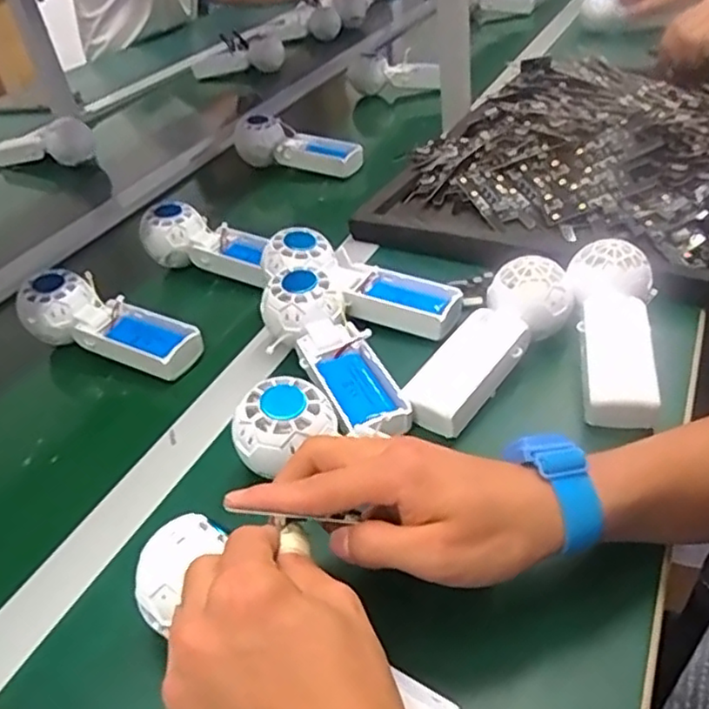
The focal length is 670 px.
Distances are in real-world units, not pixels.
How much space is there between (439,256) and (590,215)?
0.143 metres

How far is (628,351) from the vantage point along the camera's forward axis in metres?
0.457

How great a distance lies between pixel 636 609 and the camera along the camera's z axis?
33.5 centimetres

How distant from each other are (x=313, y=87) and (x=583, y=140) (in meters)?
0.538

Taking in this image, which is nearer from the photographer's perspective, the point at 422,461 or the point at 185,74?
the point at 422,461

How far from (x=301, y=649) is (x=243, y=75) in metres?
1.226

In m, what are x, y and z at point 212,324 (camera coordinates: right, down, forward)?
(-0.127, -0.026, 0.611)

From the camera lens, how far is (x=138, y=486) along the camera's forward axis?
444 millimetres

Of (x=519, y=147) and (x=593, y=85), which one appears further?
(x=593, y=85)

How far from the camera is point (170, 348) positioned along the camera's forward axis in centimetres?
54.0

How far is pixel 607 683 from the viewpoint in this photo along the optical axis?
0.308 metres

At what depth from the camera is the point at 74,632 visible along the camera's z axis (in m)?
0.361

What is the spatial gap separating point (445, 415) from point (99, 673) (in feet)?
0.817

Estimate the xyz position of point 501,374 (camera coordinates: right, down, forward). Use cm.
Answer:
(10.3, 1.5, 46.7)

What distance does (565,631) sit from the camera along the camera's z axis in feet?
1.078

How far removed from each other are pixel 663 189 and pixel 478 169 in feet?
0.604

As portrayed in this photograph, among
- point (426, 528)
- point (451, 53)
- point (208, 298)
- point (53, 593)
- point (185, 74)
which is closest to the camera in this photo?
point (426, 528)

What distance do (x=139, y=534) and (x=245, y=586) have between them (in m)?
0.200

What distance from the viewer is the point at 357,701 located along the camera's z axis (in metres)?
0.226

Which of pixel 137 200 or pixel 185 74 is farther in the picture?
pixel 185 74

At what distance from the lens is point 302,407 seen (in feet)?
1.331

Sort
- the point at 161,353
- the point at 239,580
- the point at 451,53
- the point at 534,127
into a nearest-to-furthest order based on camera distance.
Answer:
the point at 239,580
the point at 161,353
the point at 534,127
the point at 451,53

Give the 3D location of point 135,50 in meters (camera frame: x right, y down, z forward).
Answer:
(-0.502, -0.692, 1.623)
